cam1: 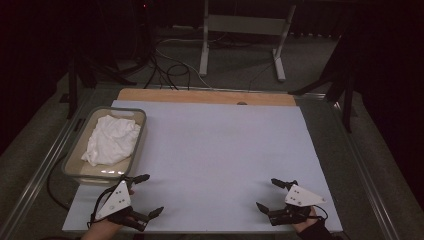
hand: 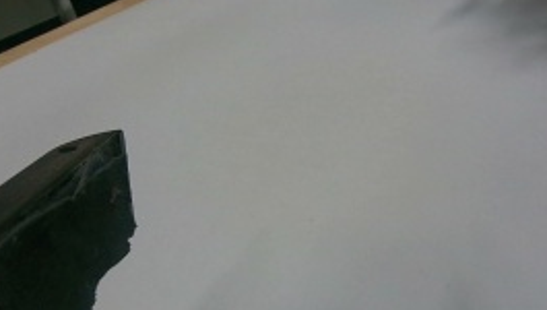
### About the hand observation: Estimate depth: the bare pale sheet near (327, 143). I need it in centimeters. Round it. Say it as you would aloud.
Twenty-seven centimetres.

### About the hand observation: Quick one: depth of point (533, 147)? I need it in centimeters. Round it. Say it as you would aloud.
Twenty-three centimetres.

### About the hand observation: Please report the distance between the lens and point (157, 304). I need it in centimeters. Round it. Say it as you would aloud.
Twenty centimetres.

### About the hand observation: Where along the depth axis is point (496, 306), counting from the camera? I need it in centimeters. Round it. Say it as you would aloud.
Seventeen centimetres.

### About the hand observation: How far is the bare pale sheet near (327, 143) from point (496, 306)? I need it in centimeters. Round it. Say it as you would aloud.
Thirteen centimetres.

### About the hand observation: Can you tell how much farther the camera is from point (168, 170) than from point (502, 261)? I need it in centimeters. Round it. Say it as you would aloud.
Nine centimetres.

